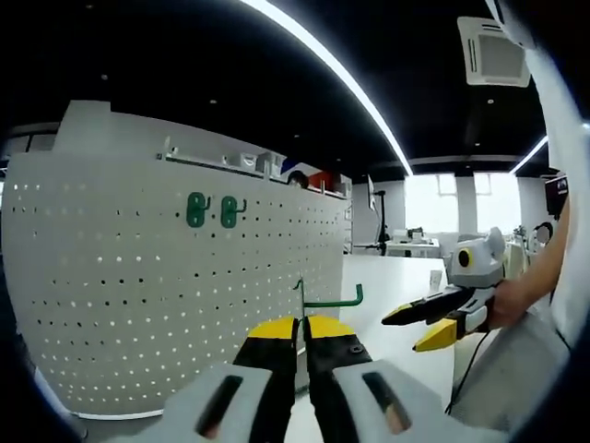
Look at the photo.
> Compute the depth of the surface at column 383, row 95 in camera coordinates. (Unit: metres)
2.254 metres
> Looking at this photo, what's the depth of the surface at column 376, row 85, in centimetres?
205.9 centimetres
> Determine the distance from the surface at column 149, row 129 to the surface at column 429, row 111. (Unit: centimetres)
434.3 centimetres
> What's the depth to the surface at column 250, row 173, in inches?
102.2 inches
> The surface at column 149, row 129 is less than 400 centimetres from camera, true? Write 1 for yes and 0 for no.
1
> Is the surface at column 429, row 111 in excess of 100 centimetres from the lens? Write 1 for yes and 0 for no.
1
